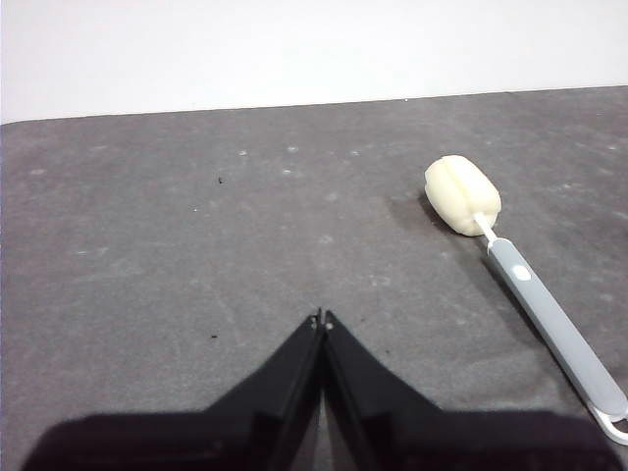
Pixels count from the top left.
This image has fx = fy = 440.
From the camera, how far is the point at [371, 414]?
0.08 meters
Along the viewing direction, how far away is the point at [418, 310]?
0.32 meters
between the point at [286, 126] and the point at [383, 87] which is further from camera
The point at [383, 87]
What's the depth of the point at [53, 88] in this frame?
0.66 meters
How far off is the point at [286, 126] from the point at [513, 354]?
0.48 meters
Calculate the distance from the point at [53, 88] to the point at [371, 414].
0.76 meters
